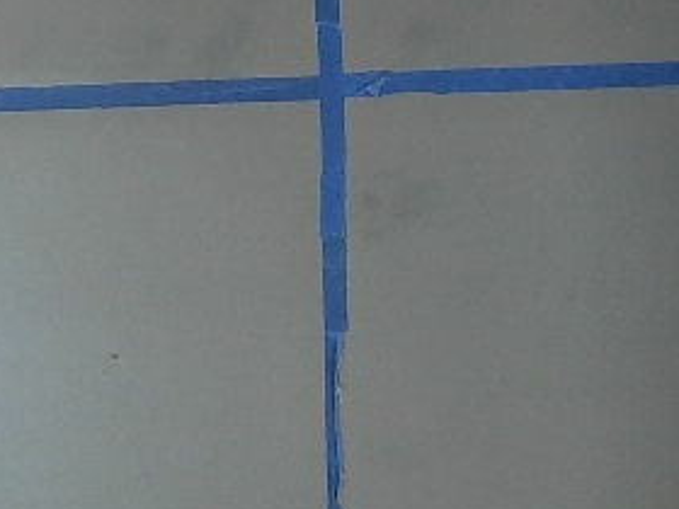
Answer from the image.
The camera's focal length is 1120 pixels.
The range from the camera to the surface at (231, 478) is 48.7 centimetres.
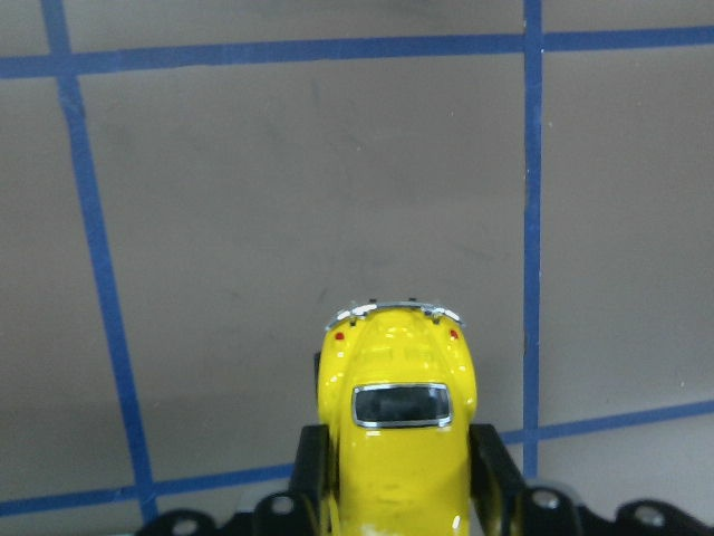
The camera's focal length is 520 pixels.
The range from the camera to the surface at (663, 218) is 31.1 centimetres.
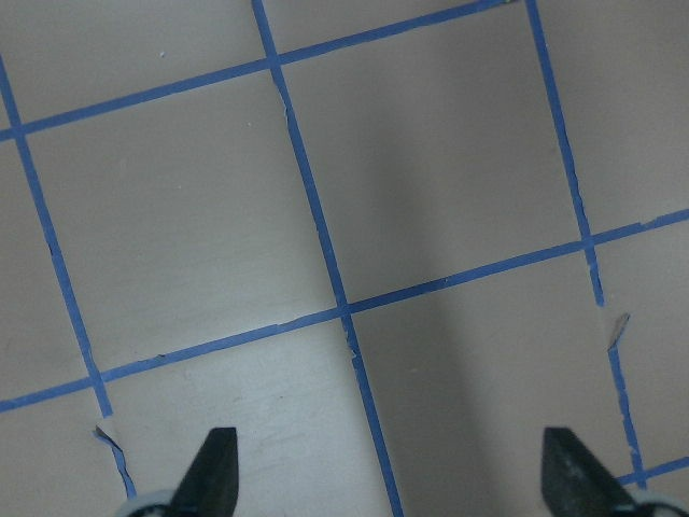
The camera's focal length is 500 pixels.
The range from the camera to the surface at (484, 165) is 46.8 centimetres.
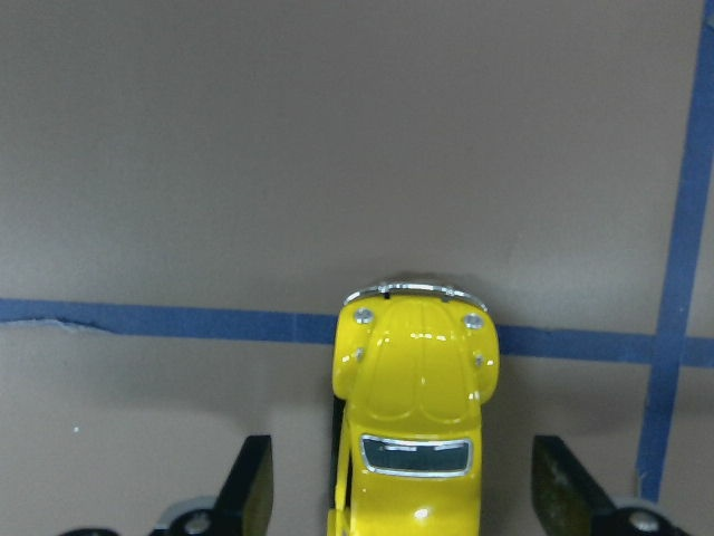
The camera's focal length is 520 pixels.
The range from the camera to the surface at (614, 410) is 17.3 centimetres.
